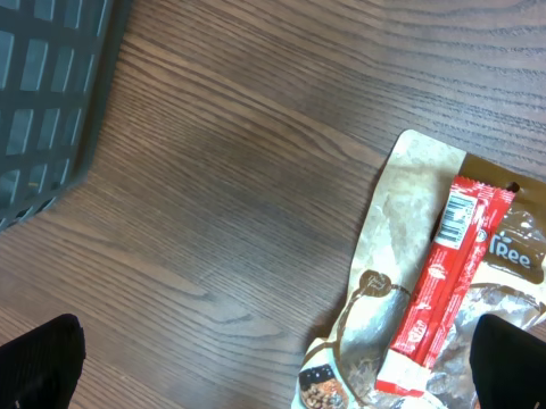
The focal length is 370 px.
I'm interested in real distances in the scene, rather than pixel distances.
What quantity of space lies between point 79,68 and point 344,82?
0.554ft

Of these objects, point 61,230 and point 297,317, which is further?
point 61,230

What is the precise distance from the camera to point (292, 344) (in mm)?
304

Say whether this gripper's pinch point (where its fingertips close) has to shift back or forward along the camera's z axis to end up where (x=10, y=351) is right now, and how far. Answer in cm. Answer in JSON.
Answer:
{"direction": "back", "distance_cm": 2.3}

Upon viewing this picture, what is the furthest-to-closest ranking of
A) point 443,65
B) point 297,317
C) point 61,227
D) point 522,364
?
point 61,227 → point 297,317 → point 443,65 → point 522,364

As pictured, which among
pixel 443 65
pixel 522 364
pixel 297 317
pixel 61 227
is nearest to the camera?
pixel 522 364

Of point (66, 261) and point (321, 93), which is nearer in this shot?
point (321, 93)

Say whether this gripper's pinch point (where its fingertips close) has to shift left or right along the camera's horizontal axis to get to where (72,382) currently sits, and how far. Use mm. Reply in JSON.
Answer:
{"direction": "left", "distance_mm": 49}

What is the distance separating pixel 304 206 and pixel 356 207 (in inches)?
1.50

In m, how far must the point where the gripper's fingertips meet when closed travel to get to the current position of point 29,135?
0.18

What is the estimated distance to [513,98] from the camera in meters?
0.23

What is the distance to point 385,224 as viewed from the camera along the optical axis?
25.4cm

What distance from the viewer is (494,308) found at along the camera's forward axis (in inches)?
9.21

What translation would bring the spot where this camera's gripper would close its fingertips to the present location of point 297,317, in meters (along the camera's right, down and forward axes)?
(0.021, 0.057, 0.202)

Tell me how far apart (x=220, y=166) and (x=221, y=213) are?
37 millimetres

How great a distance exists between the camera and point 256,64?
0.26m

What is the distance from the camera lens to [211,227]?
29.4 centimetres

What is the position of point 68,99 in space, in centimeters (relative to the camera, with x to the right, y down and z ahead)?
(-12.6, -6.5, 22.5)

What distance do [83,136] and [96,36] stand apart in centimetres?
7.6

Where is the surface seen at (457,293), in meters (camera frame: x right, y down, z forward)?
(0.115, 0.056, 0.230)

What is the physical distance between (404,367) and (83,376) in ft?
0.98

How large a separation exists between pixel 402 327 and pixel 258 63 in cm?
20.7

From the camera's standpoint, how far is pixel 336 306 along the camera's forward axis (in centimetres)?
28.9

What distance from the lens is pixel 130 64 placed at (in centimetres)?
27.6

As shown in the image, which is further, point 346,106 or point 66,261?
point 66,261

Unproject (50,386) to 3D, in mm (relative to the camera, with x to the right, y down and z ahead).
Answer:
(-51, 42, 84)

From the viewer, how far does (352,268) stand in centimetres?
27.4
